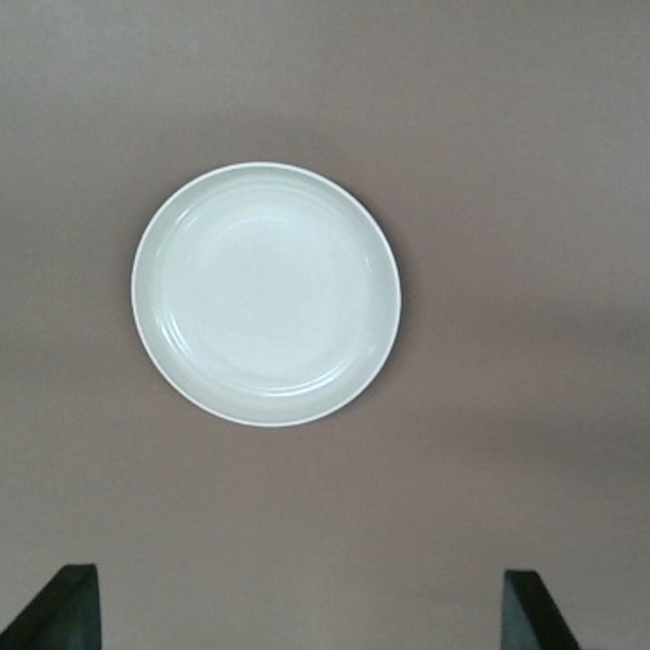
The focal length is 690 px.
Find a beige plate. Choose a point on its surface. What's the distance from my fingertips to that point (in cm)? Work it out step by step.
Where the fingertips would meet: pixel (307, 585), depth ≈ 16.4 cm
Beige plate: pixel (265, 295), depth ≈ 52.6 cm
Ahead = object depth − fingertip depth = 52.6 − 16.4 = 36.2 cm
Right of the fingertips ≈ -5.6 cm
Down from the fingertips ≈ -9.0 cm
Total distance = √(ahead² + right² + down²) = √(36.2² + (-5.6)² + (-9.0)²) = 37.7 cm
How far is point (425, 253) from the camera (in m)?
0.515
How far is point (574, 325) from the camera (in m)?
0.525
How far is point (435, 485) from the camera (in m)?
0.567
